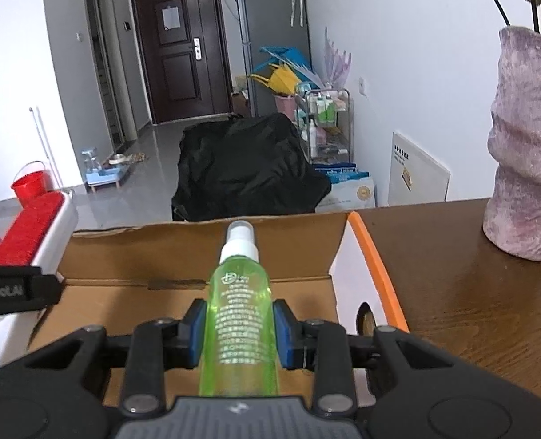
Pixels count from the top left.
Q1. Which of these two is further from the camera: point <435, 150>, point <12, 138>?
A1. point <12, 138>

Q2. Relative to the camera, is point <182, 168> farther off than point <355, 114>? Yes or no?
A2. no

Q3. What's the additional depth of point <313, 65> compared with point <227, 298>? Measure in centimetres.
A3. around 240 centimetres

Q4. how far away is point <244, 159> from the camera in this shot
Measure in centimetres.
A4. around 135 centimetres

Q5. I'm wondering how far point <435, 150> is from point <355, 114>. Measure in centimetres.
A5. around 84 centimetres

